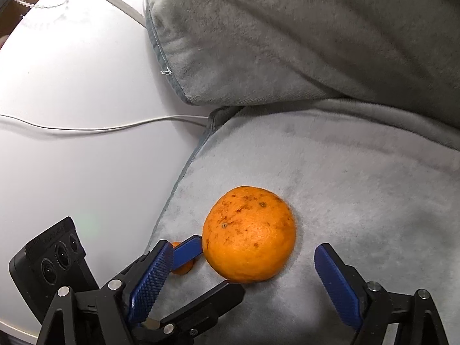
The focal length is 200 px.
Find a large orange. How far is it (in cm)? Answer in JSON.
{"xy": [249, 234], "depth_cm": 12.2}
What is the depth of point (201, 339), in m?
0.15
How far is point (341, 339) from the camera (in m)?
0.09
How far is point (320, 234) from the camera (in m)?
0.14
